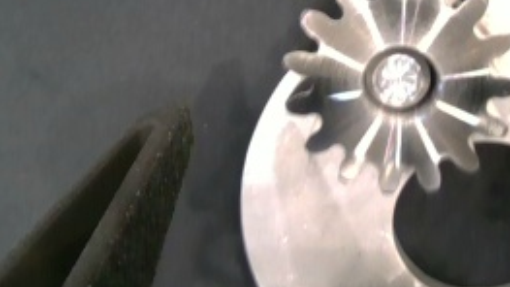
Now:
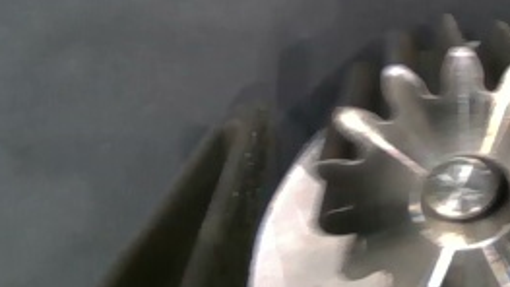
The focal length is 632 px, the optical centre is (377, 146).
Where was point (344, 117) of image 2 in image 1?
[305, 18]
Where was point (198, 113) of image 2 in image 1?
[199, 49]
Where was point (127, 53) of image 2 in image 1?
out of view
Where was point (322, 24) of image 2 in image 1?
out of view
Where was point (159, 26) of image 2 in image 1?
out of view
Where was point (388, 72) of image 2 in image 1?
out of view
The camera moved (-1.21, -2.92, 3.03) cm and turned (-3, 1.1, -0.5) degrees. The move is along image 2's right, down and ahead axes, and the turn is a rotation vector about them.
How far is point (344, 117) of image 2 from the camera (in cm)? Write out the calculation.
Same point in image 1: (305, 18)
Lens distortion: small
Corrected for the turn = (305, 18) rotated by (3, -1.1, 0.5) degrees = (293, -18)
Parallax in y = -18 - 117 = -135 px
Pixels from centre = -18 - 146 = -164 px
Depth = (focal length * move down - pixels from centre * move ahead) / parallax = (632 * (-2.92) - (-164) * 3.03) / (-135) = (-1845.44 - (-496.92)) / (-135) = -1348.52 / (-135) = 10.0 cm
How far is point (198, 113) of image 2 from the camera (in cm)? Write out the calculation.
Same point in image 1: (199, 49)
Lens distortion: small
Corrected for the turn = (199, 49) rotated by (3, -1.1, 0.5) degrees = (185, 13)
Parallax in y = 13 - 113 = -100 px
Pixels from centre = 13 - 146 = -133 px
Depth = (focal length * move down - pixels from centre * move ahead) / parallax = (632 * (-2.92) - (-133) * 3.03) / (-100) = (-1845.44 - (-402.99)) / (-100) = -1442.45 / (-100) = 14.4 cm
